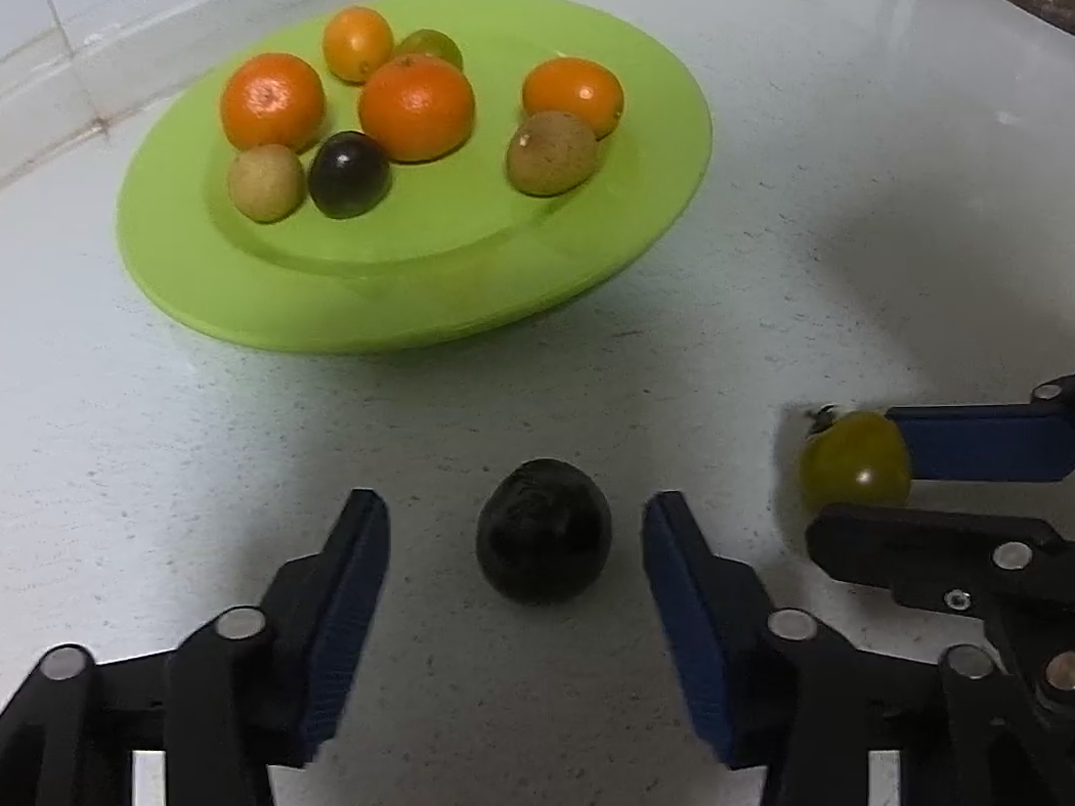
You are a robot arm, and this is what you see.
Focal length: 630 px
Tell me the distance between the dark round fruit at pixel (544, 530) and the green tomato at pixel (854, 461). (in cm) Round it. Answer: Close to 7cm.
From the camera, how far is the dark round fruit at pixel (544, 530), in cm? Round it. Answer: That's 11cm.
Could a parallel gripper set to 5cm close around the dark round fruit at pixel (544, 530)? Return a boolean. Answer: true
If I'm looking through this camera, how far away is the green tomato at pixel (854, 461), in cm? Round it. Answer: I'd say 12cm.
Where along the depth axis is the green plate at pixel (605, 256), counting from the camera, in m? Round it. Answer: Its depth is about 0.16m.
